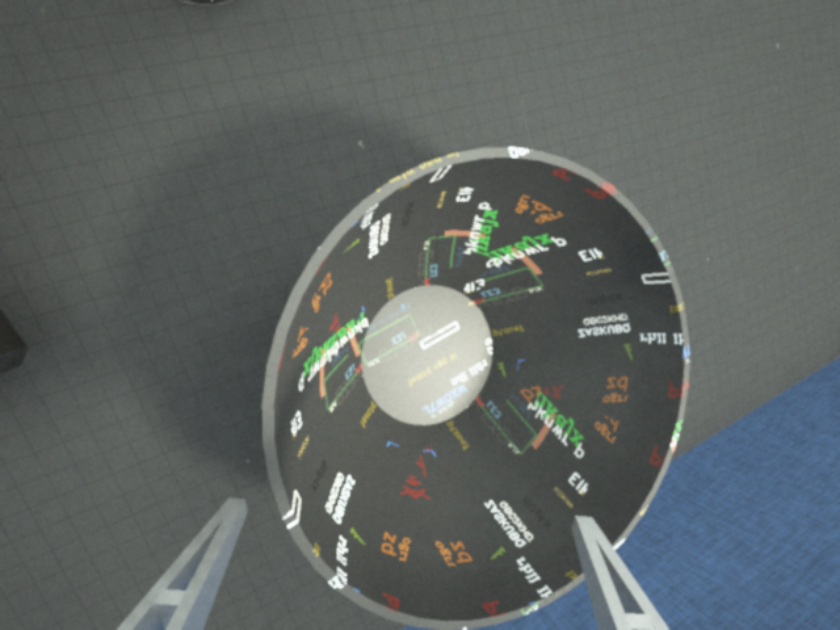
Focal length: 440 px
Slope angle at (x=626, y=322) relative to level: 67 degrees
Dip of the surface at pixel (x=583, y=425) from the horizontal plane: 60 degrees
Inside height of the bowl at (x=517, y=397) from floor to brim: 8 centimeters
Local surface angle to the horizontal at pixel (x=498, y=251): 56 degrees
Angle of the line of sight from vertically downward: 22 degrees
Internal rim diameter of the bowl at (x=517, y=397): 16 centimeters
